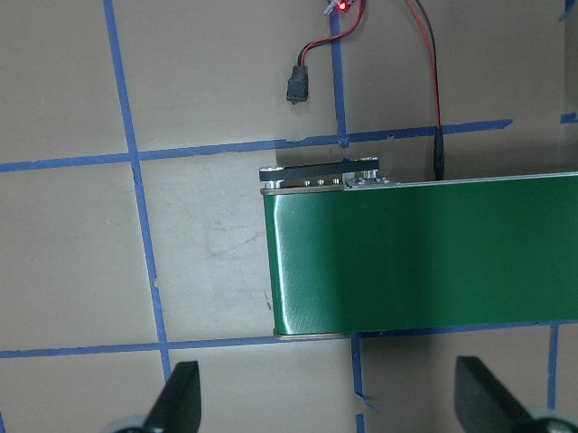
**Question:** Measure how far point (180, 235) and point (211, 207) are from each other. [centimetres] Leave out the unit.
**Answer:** 5.2

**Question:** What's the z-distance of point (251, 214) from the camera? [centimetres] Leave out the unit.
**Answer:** 49.0

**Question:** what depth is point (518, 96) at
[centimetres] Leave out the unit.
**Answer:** 45.1

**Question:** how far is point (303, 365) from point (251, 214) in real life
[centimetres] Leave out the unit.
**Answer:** 20.5

